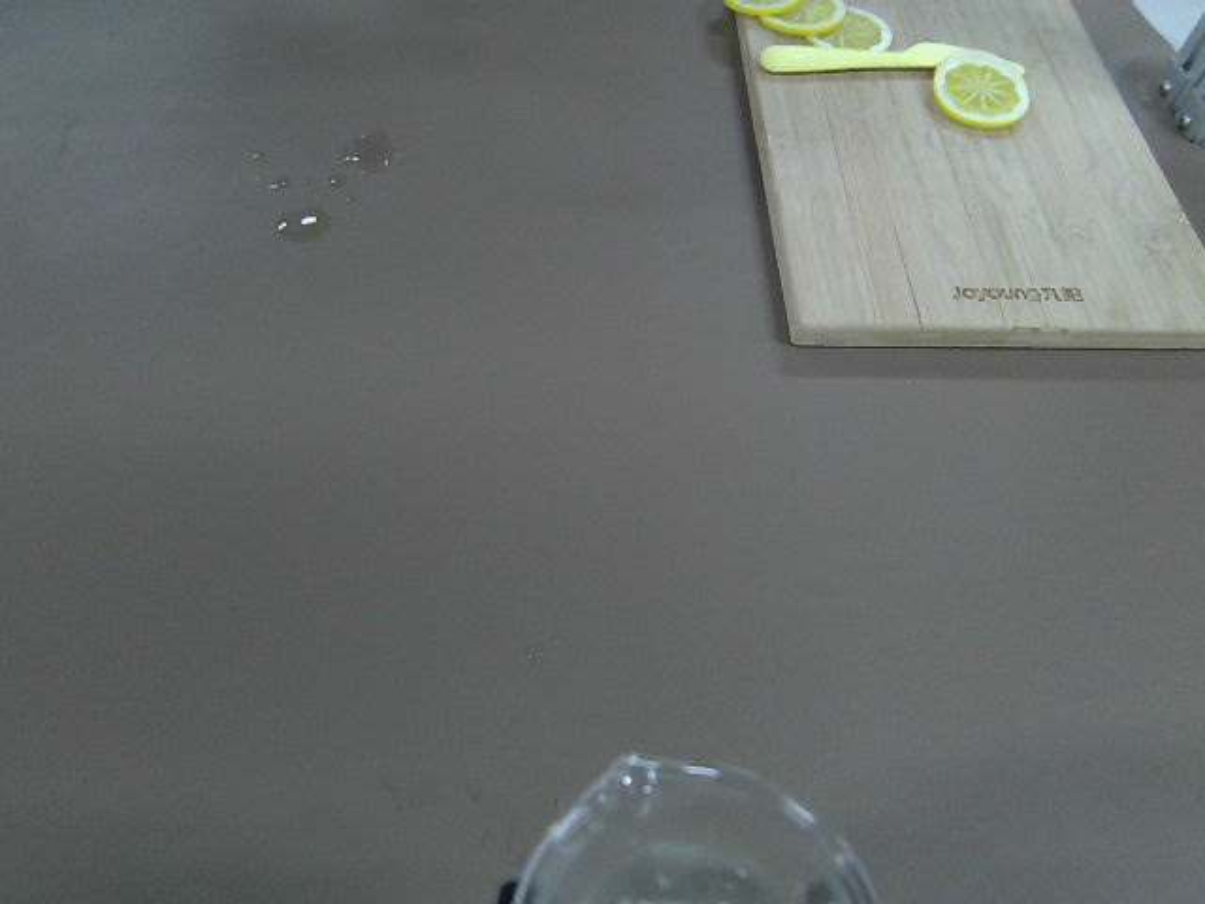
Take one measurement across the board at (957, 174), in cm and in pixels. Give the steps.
Actual size ≈ 23.9 cm
Edges: (763, 174), (1162, 174)
Size in the image = 1162 − 763 = 399 px
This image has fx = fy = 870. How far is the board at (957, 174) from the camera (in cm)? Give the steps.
Distance = focal length × actual size / size in the image = 870 × 23.9 / 399 = 52.1 cm
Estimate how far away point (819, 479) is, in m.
0.411
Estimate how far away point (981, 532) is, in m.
0.399
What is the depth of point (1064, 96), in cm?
55.1
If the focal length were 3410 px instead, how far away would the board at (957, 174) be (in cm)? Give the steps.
Distance = focal length × actual size / size in the image = 3410 × 23.9 / 399 = 204.3 cm
